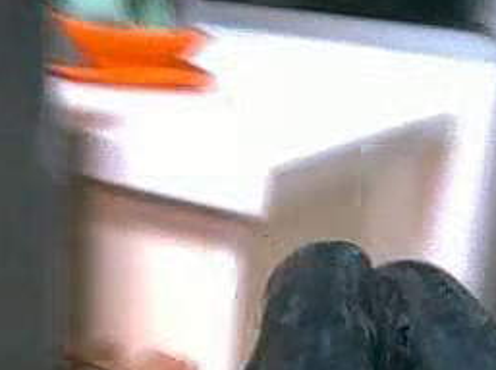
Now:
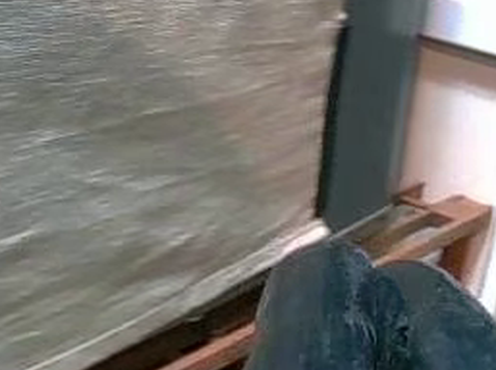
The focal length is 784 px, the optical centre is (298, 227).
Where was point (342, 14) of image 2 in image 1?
out of view
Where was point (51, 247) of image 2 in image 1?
out of view
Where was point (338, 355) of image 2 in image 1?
on the gripper
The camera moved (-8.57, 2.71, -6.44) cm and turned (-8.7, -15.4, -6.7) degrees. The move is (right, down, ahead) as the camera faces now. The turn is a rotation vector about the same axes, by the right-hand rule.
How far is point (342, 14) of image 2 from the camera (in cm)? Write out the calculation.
Match in image 1: out of view, so can't triangulate
Depth ≈ 44.4 cm
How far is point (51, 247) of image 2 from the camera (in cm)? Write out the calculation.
Match in image 1: out of view, so can't triangulate
Depth ≈ 34.4 cm
